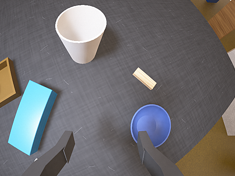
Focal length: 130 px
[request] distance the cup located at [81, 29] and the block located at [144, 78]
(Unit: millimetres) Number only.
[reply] 182
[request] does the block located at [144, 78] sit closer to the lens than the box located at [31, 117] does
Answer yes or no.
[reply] No.
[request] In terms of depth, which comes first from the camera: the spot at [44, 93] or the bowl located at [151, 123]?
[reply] spot at [44, 93]
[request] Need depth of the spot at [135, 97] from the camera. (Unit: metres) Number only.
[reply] 0.302
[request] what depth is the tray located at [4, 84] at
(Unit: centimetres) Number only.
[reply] 24.2
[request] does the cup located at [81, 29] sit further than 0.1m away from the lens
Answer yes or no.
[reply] Yes.
